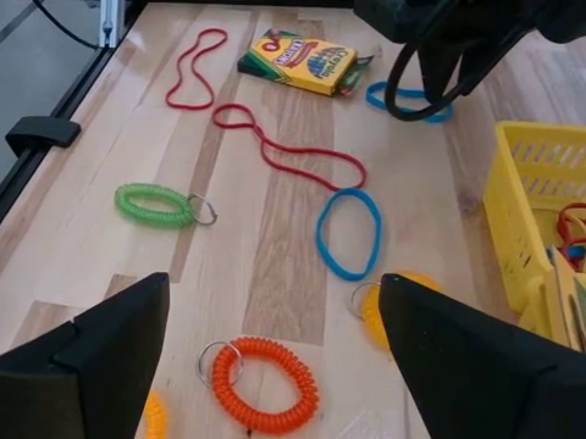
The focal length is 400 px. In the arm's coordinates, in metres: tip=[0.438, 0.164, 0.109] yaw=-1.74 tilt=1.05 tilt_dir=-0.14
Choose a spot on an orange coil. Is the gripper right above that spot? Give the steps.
Orange coil: at (289, 418)
Going straight down, the gripper lands at: (271, 407)
Offset right in the picture: about 0.008 m
Offset up in the picture: about -0.006 m
Picture right, in the arm's axes = (cos(yaw), sin(yaw)) = (cos(-1.74), sin(-1.74)) = (-0.168, -0.986)
Picture up, in the arm's axes = (-sin(yaw), cos(yaw)) = (0.986, -0.168)
Move = offset right * picture right + offset up * picture up = 0.008 * (-0.168, -0.986) + (-0.006) * (0.986, -0.168) = (-0.007, -0.007) m
Goal = tip + move = (0.438, 0.164) + (-0.007, -0.007) = (0.431, 0.157) m
Distance to move = sqrt((-0.007)^2 + (-0.007)^2) = 0.010 m
Lined up (within 0.02 m)? 0.010 < 0.02, so yes
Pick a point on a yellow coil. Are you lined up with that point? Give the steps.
Yellow coil: at (368, 318)
Going straight down, the gripper lands at: (271, 407)
Offset right in the picture: about 0.056 m
Offset up in the picture: about 0.045 m
Picture right, in the arm's axes = (cos(yaw), sin(yaw)) = (cos(-1.74), sin(-1.74)) = (-0.168, -0.986)
Picture up, in the arm's axes = (-sin(yaw), cos(yaw)) = (0.986, -0.168)
Move = offset right * picture right + offset up * picture up = 0.056 * (-0.168, -0.986) + 0.045 * (0.986, -0.168) = (0.035, -0.063) m
Goal = tip + move = (0.438, 0.164) + (0.035, -0.063) = (0.473, 0.101) m
Distance to move = sqrt(0.035^2 + (-0.063)^2) = 0.072 m
Lined up (within 0.02 m)? 0.072 >= 0.02, so no
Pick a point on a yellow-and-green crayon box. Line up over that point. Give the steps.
Yellow-and-green crayon box: at (305, 62)
Going straight down, the gripper lands at: (271, 407)
Offset right in the picture: about 0.047 m
Offset up in the picture: about 0.293 m
Picture right, in the arm's axes = (cos(yaw), sin(yaw)) = (cos(-1.74), sin(-1.74)) = (-0.168, -0.986)
Picture up, in the arm's axes = (-sin(yaw), cos(yaw)) = (0.986, -0.168)
Move = offset right * picture right + offset up * picture up = 0.047 * (-0.168, -0.986) + 0.293 * (0.986, -0.168) = (0.281, -0.096) m
Goal = tip + move = (0.438, 0.164) + (0.281, -0.096) = (0.719, 0.068) m
Distance to move = sqrt(0.281^2 + (-0.096)^2) = 0.297 m
Lined up to begin with (within 0.02 m)? 0.297 >= 0.02, so no
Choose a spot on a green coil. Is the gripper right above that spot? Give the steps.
Green coil: at (170, 220)
Going straight down, the gripper lands at: (271, 407)
Offset right in the picture: about -0.063 m
Offset up in the picture: about 0.120 m
Picture right, in the arm's axes = (cos(yaw), sin(yaw)) = (cos(-1.74), sin(-1.74)) = (-0.168, -0.986)
Picture up, in the arm's axes = (-sin(yaw), cos(yaw)) = (0.986, -0.168)
Move = offset right * picture right + offset up * picture up = -0.063 * (-0.168, -0.986) + 0.120 * (0.986, -0.168) = (0.129, 0.042) m
Goal = tip + move = (0.438, 0.164) + (0.129, 0.042) = (0.567, 0.206) m
Distance to move = sqrt(0.129^2 + 0.042^2) = 0.136 m
Lined up (within 0.02 m)? 0.136 >= 0.02, so no
